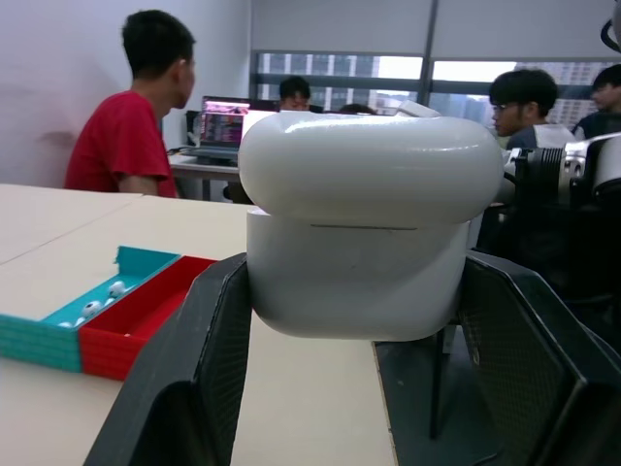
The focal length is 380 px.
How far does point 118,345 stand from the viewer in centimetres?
25.7

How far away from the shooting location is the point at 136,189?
0.98 metres

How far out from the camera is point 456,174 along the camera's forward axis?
0.07 m

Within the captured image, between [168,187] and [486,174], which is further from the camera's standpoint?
[168,187]

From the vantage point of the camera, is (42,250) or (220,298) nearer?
(220,298)

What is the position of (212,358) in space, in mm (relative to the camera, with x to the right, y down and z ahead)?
(-16, 20, 62)

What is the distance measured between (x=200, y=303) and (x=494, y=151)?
64 mm

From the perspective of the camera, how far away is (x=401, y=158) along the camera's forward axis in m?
0.07

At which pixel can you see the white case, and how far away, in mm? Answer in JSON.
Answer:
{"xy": [369, 234], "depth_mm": 83}

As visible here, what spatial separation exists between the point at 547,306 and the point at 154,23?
1137mm

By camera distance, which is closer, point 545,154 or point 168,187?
point 545,154

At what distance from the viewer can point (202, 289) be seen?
77 mm

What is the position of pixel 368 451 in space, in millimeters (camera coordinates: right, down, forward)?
(36, 135, 235)

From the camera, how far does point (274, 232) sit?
8.4 cm

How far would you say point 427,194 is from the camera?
72mm

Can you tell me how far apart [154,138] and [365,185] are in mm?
1050

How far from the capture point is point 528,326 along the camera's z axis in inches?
2.58

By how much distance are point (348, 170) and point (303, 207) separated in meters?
0.01
